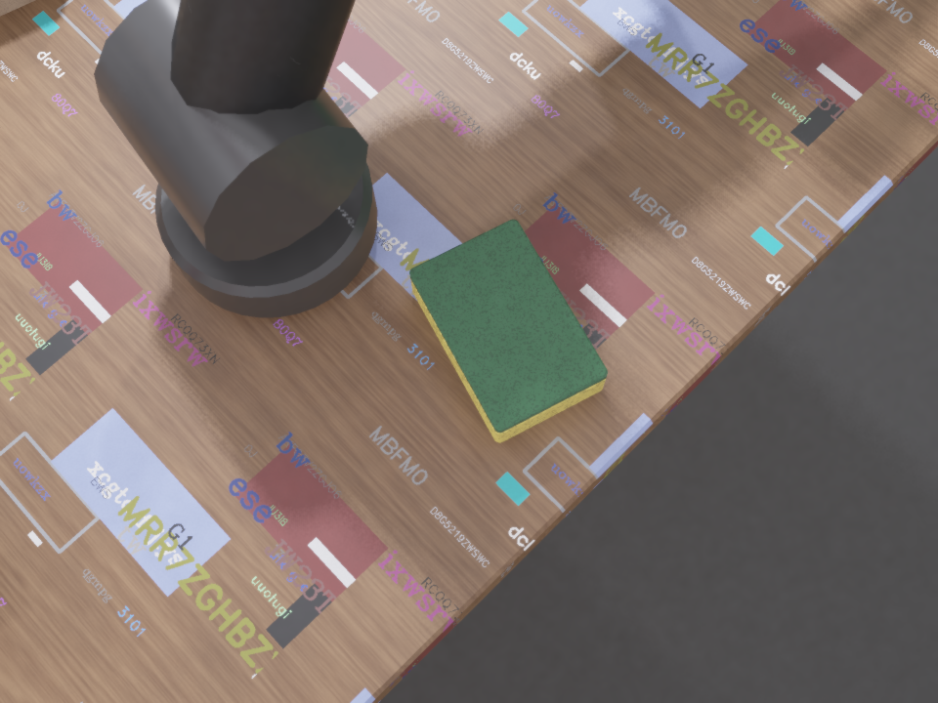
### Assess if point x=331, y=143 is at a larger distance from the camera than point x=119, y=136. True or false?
False

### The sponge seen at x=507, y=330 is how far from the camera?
The sponge seen at x=507, y=330 has a depth from the camera of 521 mm.

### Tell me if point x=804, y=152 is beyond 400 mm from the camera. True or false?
True

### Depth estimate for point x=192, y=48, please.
Point x=192, y=48 has a depth from the camera of 417 mm.

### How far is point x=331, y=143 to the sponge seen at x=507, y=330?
The segment joining point x=331, y=143 and the sponge seen at x=507, y=330 has a length of 126 mm.

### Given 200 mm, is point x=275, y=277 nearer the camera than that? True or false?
False

